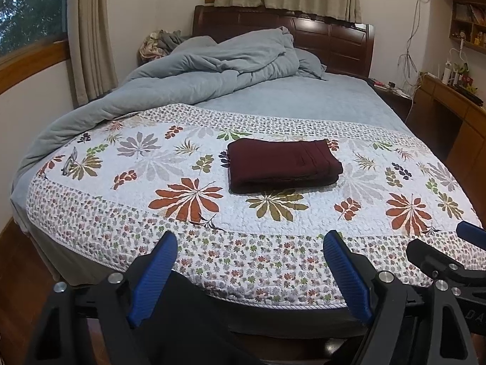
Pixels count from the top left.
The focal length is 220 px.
to get centred horizontally in the frame, the dark wooden headboard located at (335,40) needs to go left.
With the dark wooden headboard located at (335,40) as reference, camera depth of the dark maroon pants located at (282,165): closer.
The vertical direction in the picture that takes the dark maroon pants located at (282,165) to the dark wooden headboard located at (335,40) is up.
